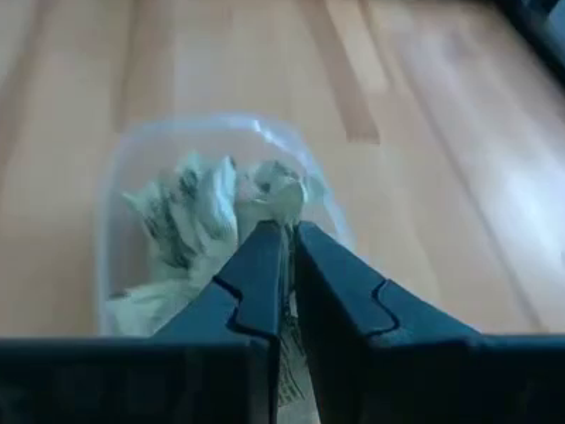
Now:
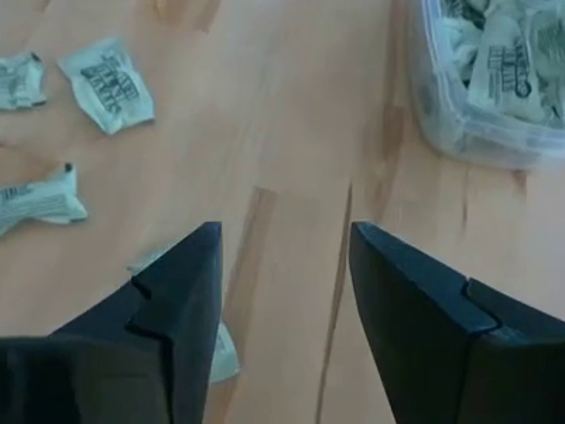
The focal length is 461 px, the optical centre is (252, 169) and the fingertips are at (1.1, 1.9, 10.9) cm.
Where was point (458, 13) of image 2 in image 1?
[168, 254]
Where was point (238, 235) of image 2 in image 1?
out of view
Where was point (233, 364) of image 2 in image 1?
out of view
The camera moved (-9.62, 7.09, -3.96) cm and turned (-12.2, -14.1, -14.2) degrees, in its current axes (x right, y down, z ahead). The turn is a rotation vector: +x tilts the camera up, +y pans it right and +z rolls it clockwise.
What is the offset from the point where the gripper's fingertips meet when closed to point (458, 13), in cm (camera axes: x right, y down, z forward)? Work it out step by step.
In image 1: (168, 254)
Lens distortion: small
Corrected for the turn = (168, 254) rotated by (12.2, 14.1, 14.2) degrees = (276, 146)
Parallax in x = 276 - 458 = -182 px
Pixels from centre = 276 - 252 = 24 px
Depth = (focal length · move right - pixels from centre · move ahead) / parallax = (461 · (-9.62) - 24 · (-3.96)) / (-182) = (-4434.82 - (-95.04)) / (-182) = -4339.78 / (-182) = 23.8 cm
Right of the camera ≈ 10.8 cm
Down from the camera ≈ -8.2 cm
From the fingertips = (right, down, depth) - fingertips = (10.8, -8.2, 23.8) - (1.1, 1.9, 10.9) = (9.7, -10.1, 12.9) cm
Would closing now pinch that exact spot? no
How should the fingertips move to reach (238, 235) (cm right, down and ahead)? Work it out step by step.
In image 1: out of view, so can't triangulate
Estimated depth ≈ 19.9 cm
Right of the camera = (x - centre x) · depth / focal length = (238 - 252) · 19.9 / 461 = -0.6 cm
Down from the camera = (y - centre y) · depth / focal length = (235 - 169) · 19.9 / 461 = 2.8 cm
From the fingertips = (right, down, depth) - fingertips = (-0.6, 2.8, 19.9) - (1.1, 1.9, 10.9) = (-1.7, 0.9, 9.0) cm
Would closing now pinch that exact spot? no
